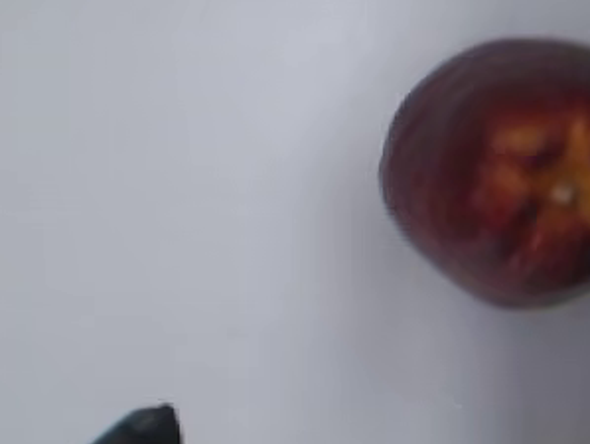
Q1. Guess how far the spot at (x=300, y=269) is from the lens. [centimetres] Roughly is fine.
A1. 26 cm

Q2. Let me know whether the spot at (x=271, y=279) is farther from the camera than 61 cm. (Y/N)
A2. N

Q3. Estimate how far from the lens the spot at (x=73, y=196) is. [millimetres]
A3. 268 mm

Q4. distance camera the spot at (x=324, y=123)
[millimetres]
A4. 257 mm

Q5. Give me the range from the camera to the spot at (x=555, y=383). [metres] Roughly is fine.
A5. 0.26 m

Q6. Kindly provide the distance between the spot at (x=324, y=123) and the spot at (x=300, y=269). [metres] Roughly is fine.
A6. 0.04 m

